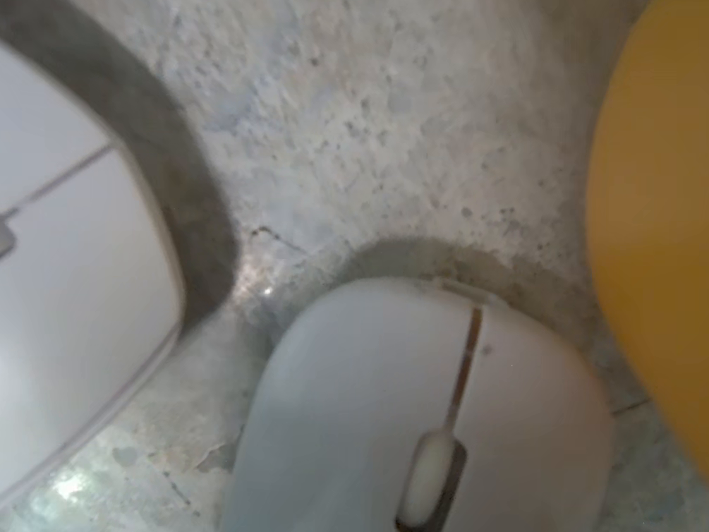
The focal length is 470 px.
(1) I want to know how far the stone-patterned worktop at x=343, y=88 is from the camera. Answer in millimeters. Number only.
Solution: 76
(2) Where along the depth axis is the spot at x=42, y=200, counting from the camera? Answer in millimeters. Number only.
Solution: 71
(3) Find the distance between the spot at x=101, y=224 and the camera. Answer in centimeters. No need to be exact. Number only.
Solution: 7
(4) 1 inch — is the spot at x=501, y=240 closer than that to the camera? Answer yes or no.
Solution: no
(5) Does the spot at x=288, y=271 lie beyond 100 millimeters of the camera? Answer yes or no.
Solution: no
